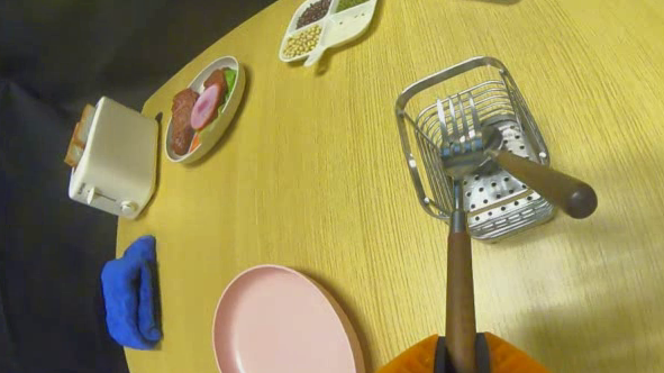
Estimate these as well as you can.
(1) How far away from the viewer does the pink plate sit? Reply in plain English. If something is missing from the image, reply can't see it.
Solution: Roughly 0.324 metres.
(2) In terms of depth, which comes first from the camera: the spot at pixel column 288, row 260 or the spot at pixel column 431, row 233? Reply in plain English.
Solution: The spot at pixel column 431, row 233.
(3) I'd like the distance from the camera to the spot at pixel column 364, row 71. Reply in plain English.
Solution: It's about 0.391 metres away.
